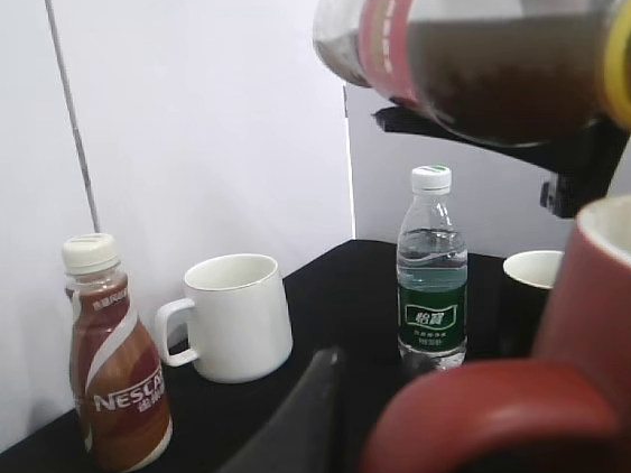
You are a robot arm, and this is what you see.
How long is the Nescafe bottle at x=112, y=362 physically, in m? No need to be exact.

approximately 0.16 m

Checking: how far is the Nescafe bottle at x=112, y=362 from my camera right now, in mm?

approximately 360 mm

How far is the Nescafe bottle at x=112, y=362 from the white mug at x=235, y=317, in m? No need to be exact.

approximately 0.12 m

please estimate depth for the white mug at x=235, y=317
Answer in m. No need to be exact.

approximately 0.46 m

